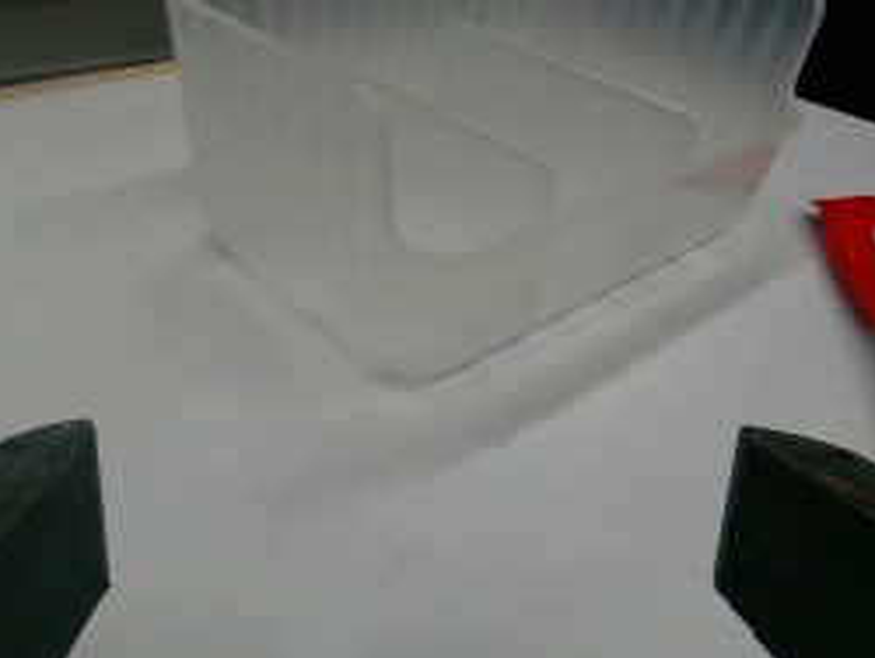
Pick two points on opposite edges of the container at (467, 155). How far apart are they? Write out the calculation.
True size ≈ 22.5 cm
Edges: (201, 190), (754, 190)
Size in the image = 754 − 201 = 553 px
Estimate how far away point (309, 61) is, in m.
0.195
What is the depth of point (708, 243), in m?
0.331
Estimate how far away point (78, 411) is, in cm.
22.9
